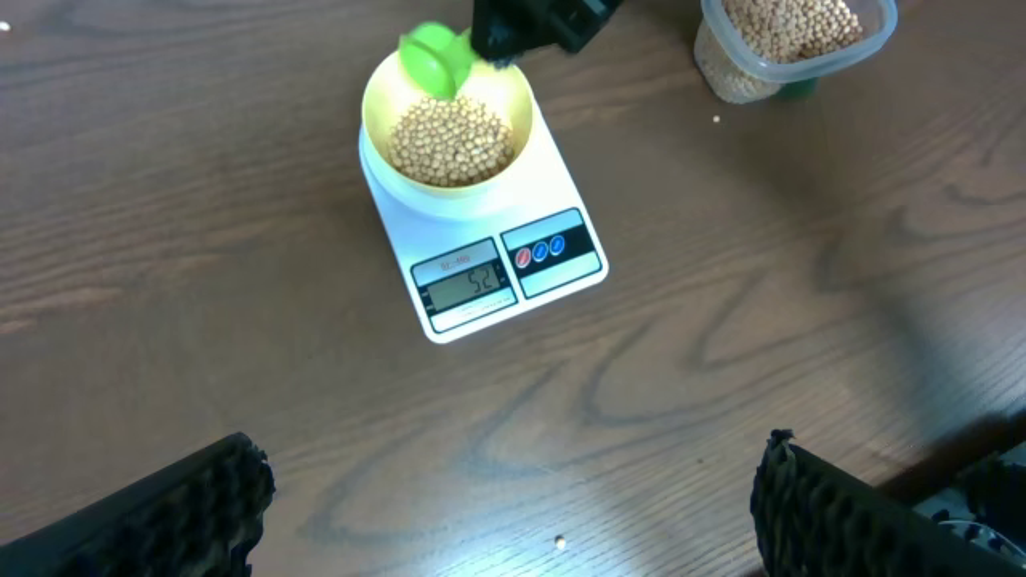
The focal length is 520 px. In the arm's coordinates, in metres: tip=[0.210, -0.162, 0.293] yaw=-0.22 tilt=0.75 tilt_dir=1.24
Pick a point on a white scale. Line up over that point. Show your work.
White scale: at (492, 265)
Going straight down, the gripper lands at: (470, 451)
Gap right in the picture: about 0.011 m
Gap up in the picture: about 0.137 m
Picture right, in the arm's axes = (cos(yaw), sin(yaw)) = (cos(-0.22), sin(-0.22)) = (0.976, -0.218)
Picture up, in the arm's axes = (-sin(yaw), cos(yaw)) = (0.218, 0.976)
Move = gap right * picture right + gap up * picture up = 0.011 * (0.976, -0.218) + 0.137 * (0.218, 0.976) = (0.041, 0.131) m
Target = tip + move = (0.210, -0.162) + (0.041, 0.131) = (0.251, -0.031) m
Distance to move = sqrt(0.041^2 + 0.131^2) = 0.137 m
Lined up to begin with (within 0.02 m)? 0.137 >= 0.02, so no
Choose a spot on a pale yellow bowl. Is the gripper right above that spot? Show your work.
Pale yellow bowl: at (497, 87)
Going straight down, the gripper lands at: (470, 451)
Gap right in the picture: about 0.008 m
Gap up in the picture: about 0.256 m
Picture right, in the arm's axes = (cos(yaw), sin(yaw)) = (cos(-0.22), sin(-0.22)) = (0.976, -0.218)
Picture up, in the arm's axes = (-sin(yaw), cos(yaw)) = (0.218, 0.976)
Move = gap right * picture right + gap up * picture up = 0.008 * (0.976, -0.218) + 0.256 * (0.218, 0.976) = (0.064, 0.248) m
Target = tip + move = (0.210, -0.162) + (0.064, 0.248) = (0.274, 0.086) m
Distance to move = sqrt(0.064^2 + 0.248^2) = 0.256 m
Lined up (within 0.02 m)? 0.256 >= 0.02, so no
